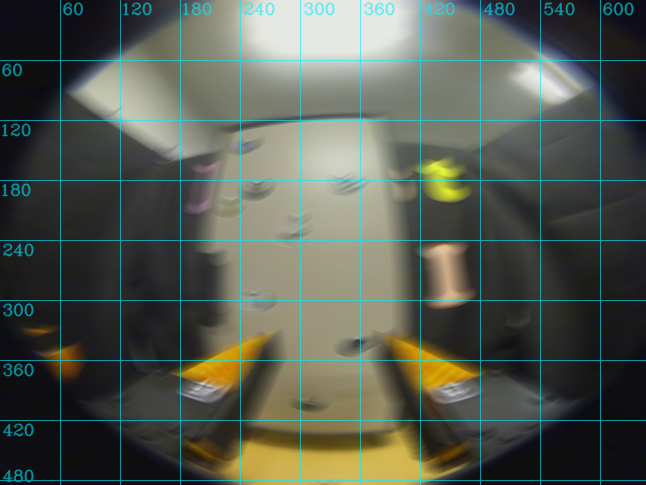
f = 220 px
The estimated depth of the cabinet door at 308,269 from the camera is 33.9 cm.
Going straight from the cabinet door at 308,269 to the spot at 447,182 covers 89.2 cm.
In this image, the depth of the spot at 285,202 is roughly 36.7 cm.
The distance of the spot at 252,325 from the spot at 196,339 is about 69.4 cm.
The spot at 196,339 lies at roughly 75.1 cm from the camera.
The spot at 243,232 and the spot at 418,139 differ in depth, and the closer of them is the spot at 243,232.
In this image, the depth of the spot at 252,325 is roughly 33.1 cm.
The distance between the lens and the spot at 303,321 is 32.5 cm.
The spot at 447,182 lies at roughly 86.3 cm from the camera.
